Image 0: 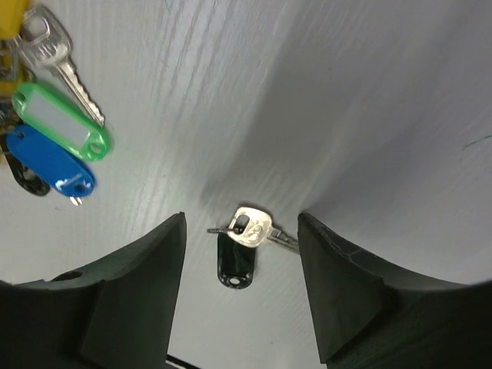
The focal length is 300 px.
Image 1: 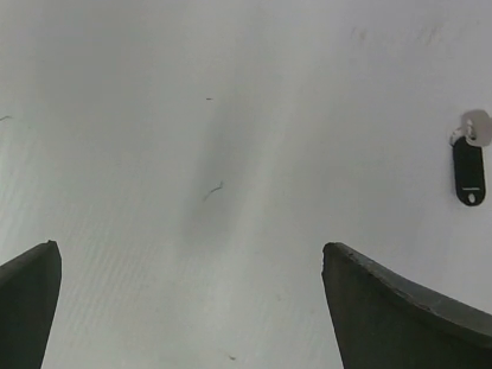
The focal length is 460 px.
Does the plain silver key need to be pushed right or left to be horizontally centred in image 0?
right

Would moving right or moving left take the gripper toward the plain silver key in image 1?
right

